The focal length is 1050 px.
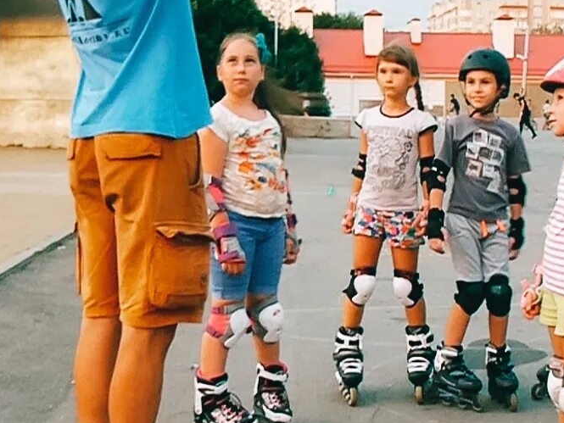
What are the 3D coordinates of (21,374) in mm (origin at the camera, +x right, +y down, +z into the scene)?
(-1340, 838, 5455)

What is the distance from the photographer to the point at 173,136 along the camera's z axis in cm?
319

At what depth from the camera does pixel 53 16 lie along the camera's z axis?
2129 cm

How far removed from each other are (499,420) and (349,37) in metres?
71.2

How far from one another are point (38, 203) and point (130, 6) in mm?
9398

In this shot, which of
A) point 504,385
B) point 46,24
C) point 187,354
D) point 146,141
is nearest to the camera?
point 146,141

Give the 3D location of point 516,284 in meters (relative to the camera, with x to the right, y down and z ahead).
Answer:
(1.84, 0.57, 8.23)

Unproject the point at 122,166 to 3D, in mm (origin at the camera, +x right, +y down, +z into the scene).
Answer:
(-481, -136, 3181)

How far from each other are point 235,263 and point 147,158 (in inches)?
45.7

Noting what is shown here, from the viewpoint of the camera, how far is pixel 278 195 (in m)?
4.68

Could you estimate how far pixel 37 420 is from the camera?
4.72m

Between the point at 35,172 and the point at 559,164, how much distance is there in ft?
32.8

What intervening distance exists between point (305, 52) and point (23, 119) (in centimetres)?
3324

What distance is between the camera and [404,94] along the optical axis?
526cm

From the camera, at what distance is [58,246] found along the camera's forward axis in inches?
364

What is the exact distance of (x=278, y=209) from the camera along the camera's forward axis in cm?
469

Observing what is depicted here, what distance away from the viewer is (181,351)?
604 centimetres

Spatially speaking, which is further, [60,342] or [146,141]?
[60,342]

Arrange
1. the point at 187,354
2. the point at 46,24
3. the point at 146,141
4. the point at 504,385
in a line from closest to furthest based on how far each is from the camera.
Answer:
the point at 146,141, the point at 504,385, the point at 187,354, the point at 46,24

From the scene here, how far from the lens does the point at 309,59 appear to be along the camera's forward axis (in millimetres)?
54339

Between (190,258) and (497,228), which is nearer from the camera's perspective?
(190,258)

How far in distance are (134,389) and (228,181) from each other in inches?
62.6
